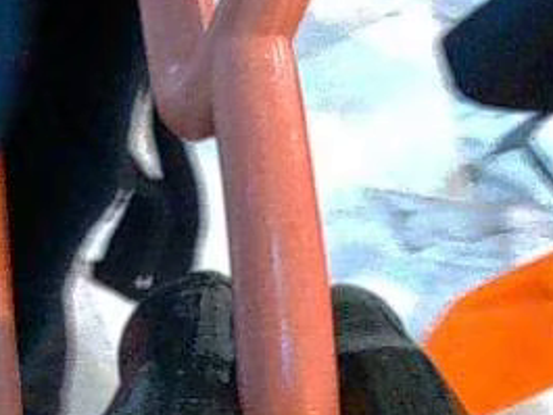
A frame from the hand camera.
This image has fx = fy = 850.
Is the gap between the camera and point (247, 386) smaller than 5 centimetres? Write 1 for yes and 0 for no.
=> 0
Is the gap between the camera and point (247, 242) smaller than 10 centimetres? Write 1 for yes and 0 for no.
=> 1
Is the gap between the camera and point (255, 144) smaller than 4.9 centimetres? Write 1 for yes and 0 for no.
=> 0
